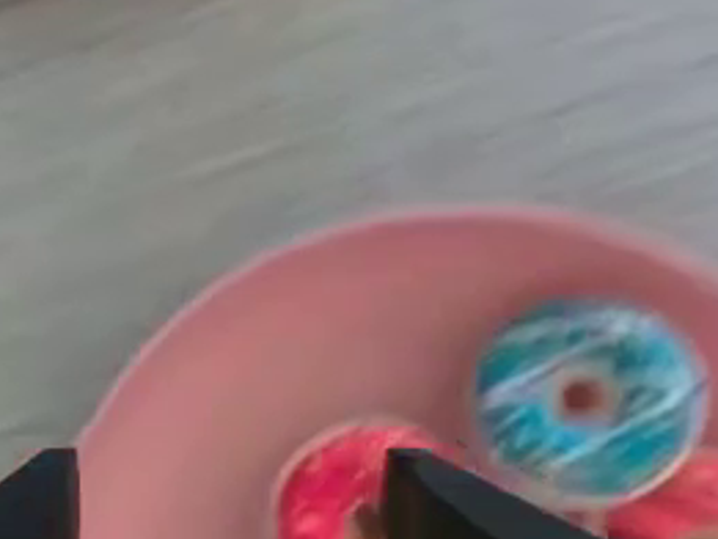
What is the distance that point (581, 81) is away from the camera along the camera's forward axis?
0.849 ft

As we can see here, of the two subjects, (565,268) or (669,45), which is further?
(669,45)

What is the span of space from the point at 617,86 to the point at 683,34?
2.2 centimetres

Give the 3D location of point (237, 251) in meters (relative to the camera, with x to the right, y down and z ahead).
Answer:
(-0.033, -0.005, 0.242)

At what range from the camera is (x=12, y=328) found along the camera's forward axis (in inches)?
9.17

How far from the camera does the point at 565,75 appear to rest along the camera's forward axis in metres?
0.259

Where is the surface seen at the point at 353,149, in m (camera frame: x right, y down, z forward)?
(-0.003, -0.032, 0.250)

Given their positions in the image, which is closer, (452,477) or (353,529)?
(452,477)

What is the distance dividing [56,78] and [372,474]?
0.459ft

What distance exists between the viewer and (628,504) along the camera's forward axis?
21.6 cm

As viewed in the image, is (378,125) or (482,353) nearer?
(482,353)

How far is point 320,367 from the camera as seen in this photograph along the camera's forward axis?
227 mm

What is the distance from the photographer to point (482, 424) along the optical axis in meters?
0.215

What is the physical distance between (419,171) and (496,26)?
45 mm

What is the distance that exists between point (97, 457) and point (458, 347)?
3.65 inches

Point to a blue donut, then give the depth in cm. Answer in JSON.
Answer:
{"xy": [590, 402], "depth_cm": 21.3}

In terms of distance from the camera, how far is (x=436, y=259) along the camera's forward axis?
225 mm

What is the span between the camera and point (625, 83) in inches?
10.22

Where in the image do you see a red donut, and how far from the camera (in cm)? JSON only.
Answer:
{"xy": [342, 523], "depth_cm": 20.9}
